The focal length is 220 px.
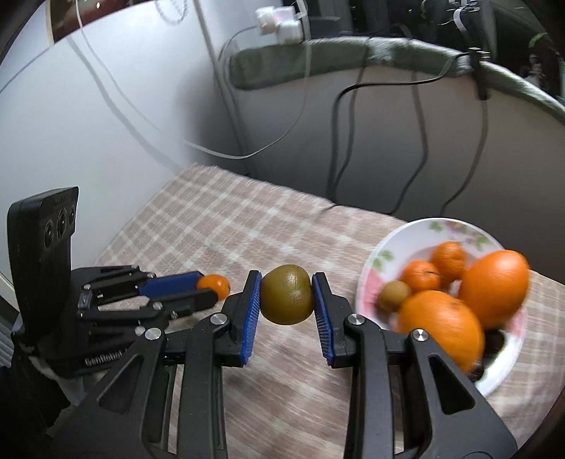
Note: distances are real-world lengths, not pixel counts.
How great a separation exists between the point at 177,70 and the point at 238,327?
46.1 centimetres

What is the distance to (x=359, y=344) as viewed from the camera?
0.065m

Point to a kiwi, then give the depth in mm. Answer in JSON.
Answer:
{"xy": [287, 295], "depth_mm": 103}

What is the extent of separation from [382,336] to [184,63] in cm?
50.2

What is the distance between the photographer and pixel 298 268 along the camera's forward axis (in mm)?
116

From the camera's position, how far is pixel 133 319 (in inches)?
3.94

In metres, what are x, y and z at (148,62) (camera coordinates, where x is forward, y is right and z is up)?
(0.258, -0.250, 0.297)

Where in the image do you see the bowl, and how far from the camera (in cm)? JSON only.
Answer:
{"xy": [417, 237], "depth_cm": 18.1}

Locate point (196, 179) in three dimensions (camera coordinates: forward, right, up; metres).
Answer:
(0.375, -0.164, 0.082)

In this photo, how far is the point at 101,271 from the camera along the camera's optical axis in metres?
0.143

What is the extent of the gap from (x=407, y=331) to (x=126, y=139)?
45.8 cm

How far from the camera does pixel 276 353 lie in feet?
0.534

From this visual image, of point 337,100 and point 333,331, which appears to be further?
point 337,100

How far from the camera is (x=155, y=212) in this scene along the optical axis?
0.337 meters

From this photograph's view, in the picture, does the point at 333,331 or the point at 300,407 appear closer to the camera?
the point at 333,331

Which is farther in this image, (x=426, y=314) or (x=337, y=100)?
(x=337, y=100)

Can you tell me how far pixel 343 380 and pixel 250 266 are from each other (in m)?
0.149

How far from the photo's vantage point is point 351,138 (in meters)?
0.338

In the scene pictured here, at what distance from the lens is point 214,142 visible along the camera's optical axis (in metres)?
0.467
